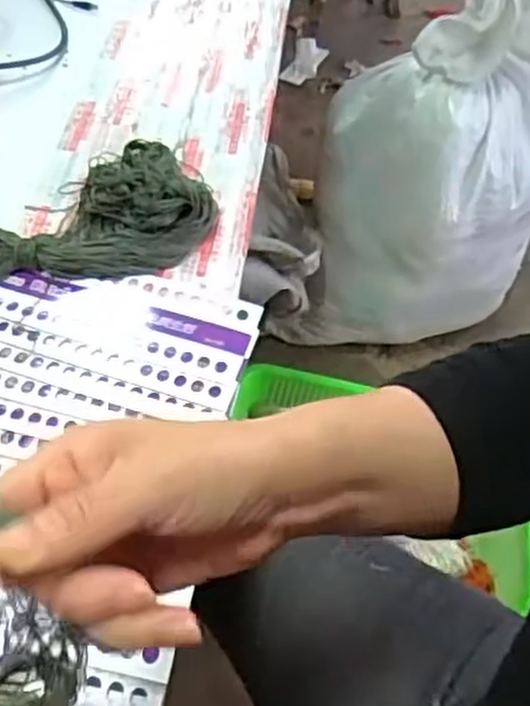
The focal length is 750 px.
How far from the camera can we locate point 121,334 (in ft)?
1.870

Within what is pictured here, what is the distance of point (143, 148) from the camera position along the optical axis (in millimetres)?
688

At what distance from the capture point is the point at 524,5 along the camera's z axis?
3.376 feet

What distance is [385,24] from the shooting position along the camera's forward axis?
2.230 meters

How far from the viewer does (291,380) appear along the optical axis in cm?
121.3

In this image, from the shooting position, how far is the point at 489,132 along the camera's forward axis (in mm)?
1098

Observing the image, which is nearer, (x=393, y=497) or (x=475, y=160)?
(x=393, y=497)

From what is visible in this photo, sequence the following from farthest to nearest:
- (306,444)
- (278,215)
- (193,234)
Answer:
(278,215) > (193,234) > (306,444)

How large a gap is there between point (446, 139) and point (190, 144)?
18.77 inches

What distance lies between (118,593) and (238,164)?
535mm

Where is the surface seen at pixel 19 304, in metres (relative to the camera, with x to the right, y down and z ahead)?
(-0.196, -0.039, 0.582)

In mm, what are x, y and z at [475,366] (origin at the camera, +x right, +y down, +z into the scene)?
(106, 6, 404)

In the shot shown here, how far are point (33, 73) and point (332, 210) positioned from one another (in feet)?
2.042

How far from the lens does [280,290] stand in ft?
4.040

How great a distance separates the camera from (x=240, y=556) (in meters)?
0.296

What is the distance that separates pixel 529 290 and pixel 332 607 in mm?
1158

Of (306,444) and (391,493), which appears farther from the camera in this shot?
(391,493)

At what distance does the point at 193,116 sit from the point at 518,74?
584 millimetres

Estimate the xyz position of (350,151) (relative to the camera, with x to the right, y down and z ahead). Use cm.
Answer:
(13.3, -31.8, 119.3)

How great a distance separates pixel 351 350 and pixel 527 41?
0.572 meters

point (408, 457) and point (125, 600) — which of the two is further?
point (408, 457)

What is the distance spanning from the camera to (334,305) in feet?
4.227

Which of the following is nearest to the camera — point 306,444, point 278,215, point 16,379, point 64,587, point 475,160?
point 64,587
